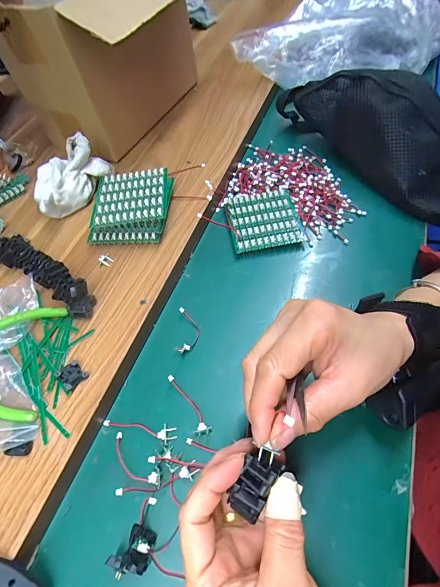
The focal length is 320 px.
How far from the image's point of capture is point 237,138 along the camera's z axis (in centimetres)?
45.9

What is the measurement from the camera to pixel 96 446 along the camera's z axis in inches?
10.87

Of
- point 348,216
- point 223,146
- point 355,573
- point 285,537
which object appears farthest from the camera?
point 223,146

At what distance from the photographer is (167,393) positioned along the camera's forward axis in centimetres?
29.6

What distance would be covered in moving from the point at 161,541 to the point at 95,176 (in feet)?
1.257

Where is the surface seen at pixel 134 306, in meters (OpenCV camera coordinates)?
(-0.085, 0.013, 0.316)

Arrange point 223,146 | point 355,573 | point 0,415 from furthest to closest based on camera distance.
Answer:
point 223,146 → point 0,415 → point 355,573

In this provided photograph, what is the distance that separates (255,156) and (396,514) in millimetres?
436

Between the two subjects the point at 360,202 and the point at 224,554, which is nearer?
the point at 224,554

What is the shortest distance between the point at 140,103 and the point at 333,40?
1.081ft

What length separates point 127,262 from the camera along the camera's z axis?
346mm

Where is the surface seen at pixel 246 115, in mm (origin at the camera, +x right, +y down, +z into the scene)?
(39, -267, 476)

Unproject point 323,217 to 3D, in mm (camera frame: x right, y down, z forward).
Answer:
(127, -93, 390)

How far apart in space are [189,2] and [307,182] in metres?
0.504

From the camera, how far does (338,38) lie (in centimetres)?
51.2

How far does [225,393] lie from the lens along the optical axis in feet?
0.953

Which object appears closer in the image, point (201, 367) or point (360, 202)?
point (201, 367)

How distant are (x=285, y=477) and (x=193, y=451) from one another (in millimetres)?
110

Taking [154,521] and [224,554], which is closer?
[224,554]

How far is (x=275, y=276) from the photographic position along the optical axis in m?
0.354

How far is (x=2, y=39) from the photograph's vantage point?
0.349 metres

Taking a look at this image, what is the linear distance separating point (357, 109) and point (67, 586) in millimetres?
542

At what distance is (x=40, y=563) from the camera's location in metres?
0.236
